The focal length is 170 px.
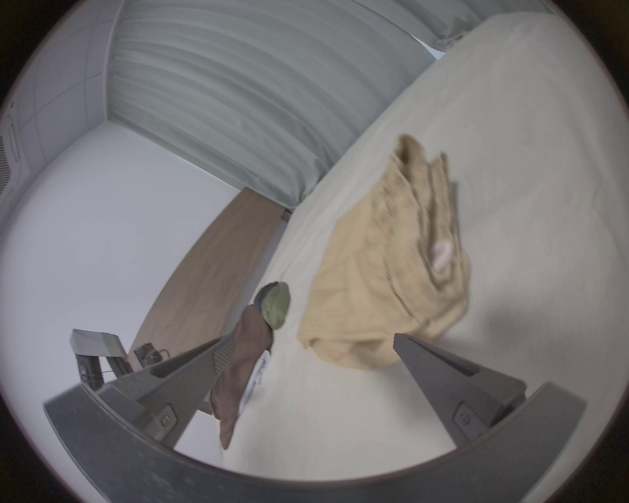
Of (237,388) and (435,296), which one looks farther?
(237,388)

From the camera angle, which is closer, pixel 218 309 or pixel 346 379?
pixel 346 379

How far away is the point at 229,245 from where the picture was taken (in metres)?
1.035

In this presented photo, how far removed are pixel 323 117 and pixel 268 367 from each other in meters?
1.177

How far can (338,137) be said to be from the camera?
0.913 meters

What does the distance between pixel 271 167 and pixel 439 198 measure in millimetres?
1270

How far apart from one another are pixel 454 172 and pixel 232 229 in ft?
3.896

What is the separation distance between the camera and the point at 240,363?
0.380 metres

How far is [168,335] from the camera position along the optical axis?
2.102 ft

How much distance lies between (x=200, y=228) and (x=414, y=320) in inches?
50.22

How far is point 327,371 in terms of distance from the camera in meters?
0.191

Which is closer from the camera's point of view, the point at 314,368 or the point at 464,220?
the point at 464,220

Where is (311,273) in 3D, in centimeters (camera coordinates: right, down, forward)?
(-0.6, 5.1, 40.5)

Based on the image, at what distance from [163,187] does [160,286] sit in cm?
78.6

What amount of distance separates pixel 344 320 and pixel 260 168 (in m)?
1.320

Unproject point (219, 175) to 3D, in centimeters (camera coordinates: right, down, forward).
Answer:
(-79.5, -64.6, 124.5)

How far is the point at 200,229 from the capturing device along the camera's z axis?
1.026 meters

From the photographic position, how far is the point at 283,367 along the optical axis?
28.5 cm

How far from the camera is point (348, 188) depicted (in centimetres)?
49.9

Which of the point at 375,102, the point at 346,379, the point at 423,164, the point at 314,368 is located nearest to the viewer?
the point at 423,164

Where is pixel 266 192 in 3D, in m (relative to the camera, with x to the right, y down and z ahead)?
(-0.380, -0.485, 1.311)

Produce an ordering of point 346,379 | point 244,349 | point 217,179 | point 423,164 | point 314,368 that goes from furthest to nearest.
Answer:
1. point 217,179
2. point 244,349
3. point 314,368
4. point 346,379
5. point 423,164

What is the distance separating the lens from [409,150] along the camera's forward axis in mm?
133
